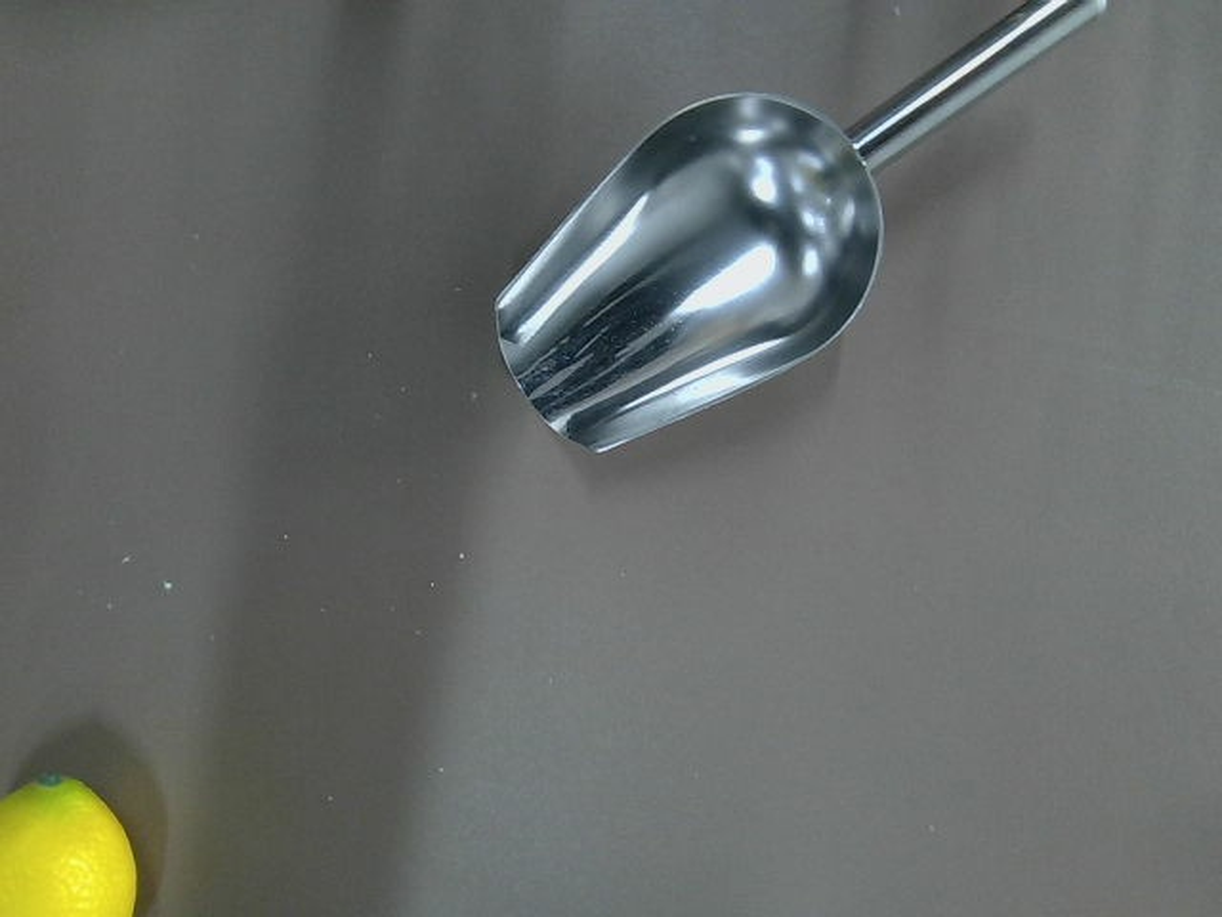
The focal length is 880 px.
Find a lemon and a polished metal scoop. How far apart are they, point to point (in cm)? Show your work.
Lemon: at (58, 849), depth ≈ 31.3 cm
Polished metal scoop: at (707, 268), depth ≈ 32.5 cm
Offset across the image ≈ 31.3 cm
Depth offset = 32.5 − 31.3 = 1.2 cm
Straight-line distance = √(offset across the image² + depth offset²) = √(31.3² + 1.2²) = 31.3 cm
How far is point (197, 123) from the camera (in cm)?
34.8
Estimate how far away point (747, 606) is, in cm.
35.4
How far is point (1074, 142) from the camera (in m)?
0.350
